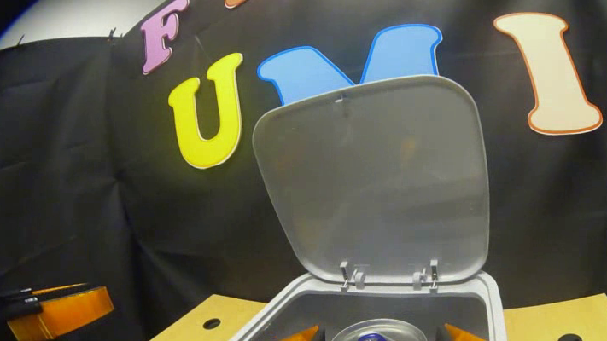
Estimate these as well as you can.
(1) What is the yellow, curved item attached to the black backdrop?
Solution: It is a cut-out of the letter U.
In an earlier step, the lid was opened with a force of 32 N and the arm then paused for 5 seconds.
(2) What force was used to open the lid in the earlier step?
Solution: A force of 32 N.
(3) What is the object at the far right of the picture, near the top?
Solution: It is a cream-coloured cut-out of the letter I with an orange border.
(4) I want to know how far the white plastic bin seen at (495,303) is from the camera. Answer in a sentence.
Solution: The white plastic bin seen at (495,303) appears at a camera distance of 14.3 centimeters.
(5) The spot at (390,210) and the spot at (300,308): how much farther off is the second one? Answer in a sentence.
Solution: The distance from the camera to the spot at (300,308) exceeds that to the spot at (390,210) by 3.6 centimeters.
(6) quick check: the spot at (357,132) or the spot at (196,57) closer to cam? Answer in a sentence.
Solution: Of the spot at (357,132) and the spot at (196,57), the lower depth value goes to the spot at (357,132).
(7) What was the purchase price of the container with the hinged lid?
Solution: The photo cannot show its price.
(8) What's the z-distance of the spot at (312,161) from the camera? Answer in a sentence.
Solution: The camera is separated from the spot at (312,161) by 23.2 centimeters.
